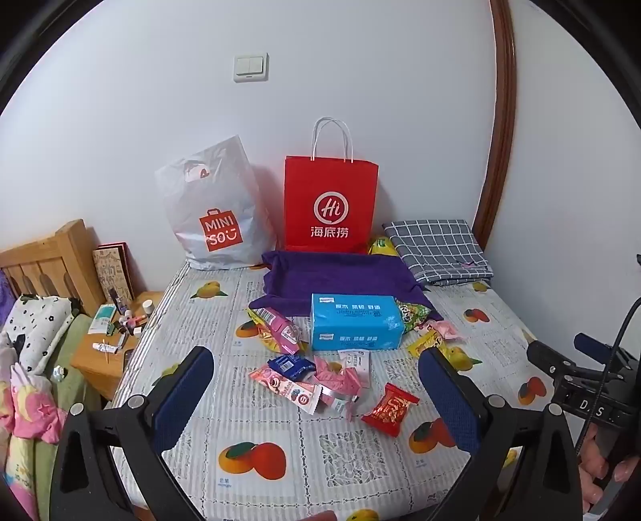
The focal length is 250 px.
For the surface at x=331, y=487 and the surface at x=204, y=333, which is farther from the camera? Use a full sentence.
Measured from the camera, the farther of the surface at x=331, y=487 and the surface at x=204, y=333 is the surface at x=204, y=333.
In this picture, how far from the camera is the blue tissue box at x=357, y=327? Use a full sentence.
In this image, the depth of the blue tissue box at x=357, y=327 is roughly 38.0 centimetres.
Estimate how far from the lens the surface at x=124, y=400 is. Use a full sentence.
Along the camera's viewing axis, the surface at x=124, y=400 is 26.0 centimetres out.
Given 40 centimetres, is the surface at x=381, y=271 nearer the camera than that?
no
